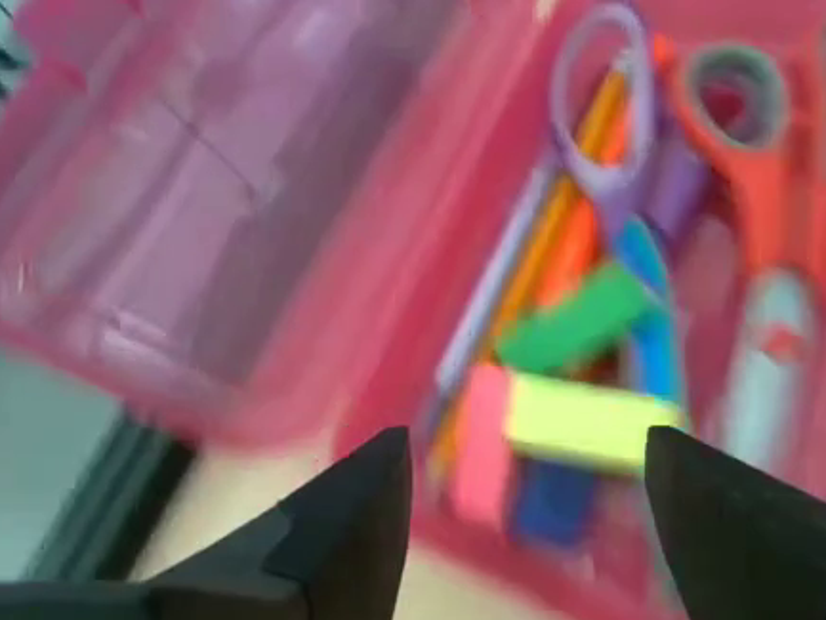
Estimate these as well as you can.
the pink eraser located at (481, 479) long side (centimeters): 4.7
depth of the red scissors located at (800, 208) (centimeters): 18.3
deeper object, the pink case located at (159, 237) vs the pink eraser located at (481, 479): pink case
